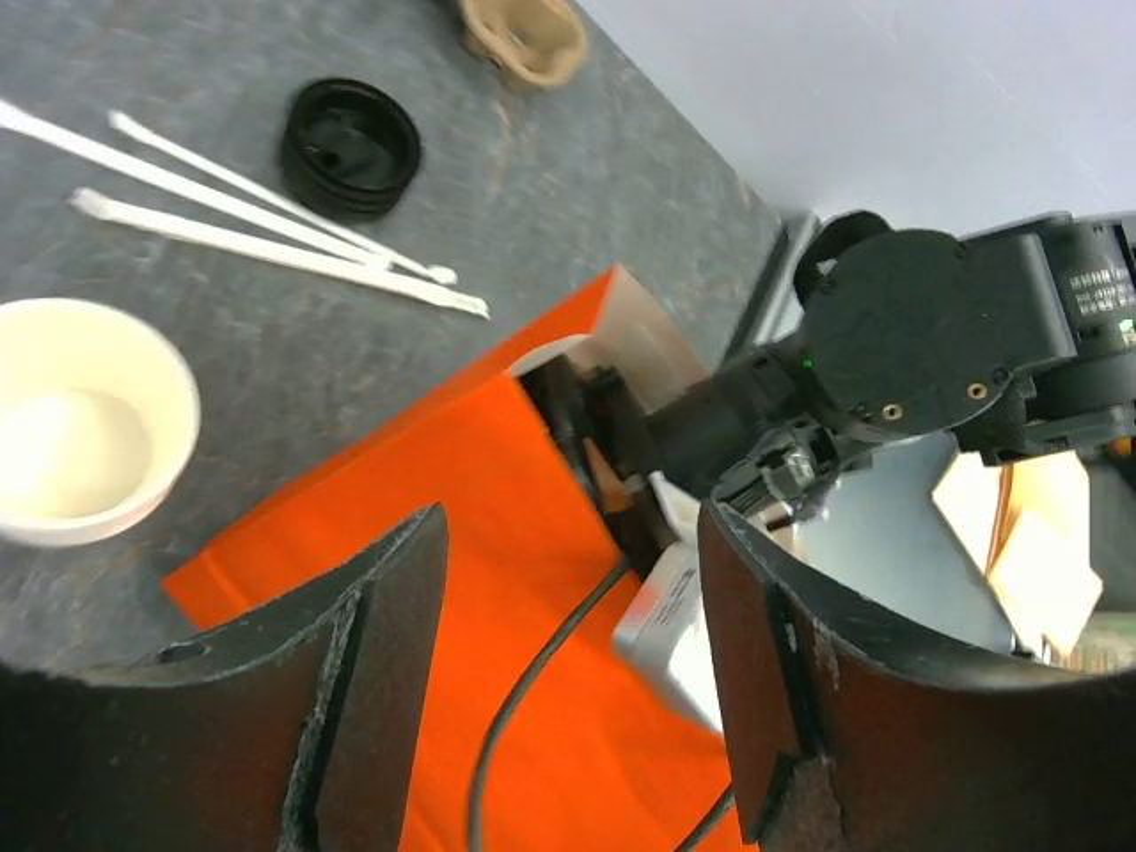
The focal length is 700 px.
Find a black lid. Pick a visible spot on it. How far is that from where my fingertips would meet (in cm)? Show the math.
Where the fingertips would meet: pixel (570, 515), depth ≈ 14.9 cm
Black lid: pixel (348, 146), depth ≈ 47.6 cm
Forward = object depth − fingertip depth = 47.6 − 14.9 = 32.7 cm
Right of the fingertips ≈ -15.6 cm
Down from the fingertips ≈ -21.3 cm
Distance = √(forward² + right² + down²) = √(32.7² + (-15.6)² + (-21.3)²) = 42.0 cm
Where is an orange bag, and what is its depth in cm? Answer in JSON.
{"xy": [600, 771], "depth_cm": 27.8}
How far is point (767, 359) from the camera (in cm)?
26.9
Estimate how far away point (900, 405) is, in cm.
18.8
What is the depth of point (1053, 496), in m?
0.91
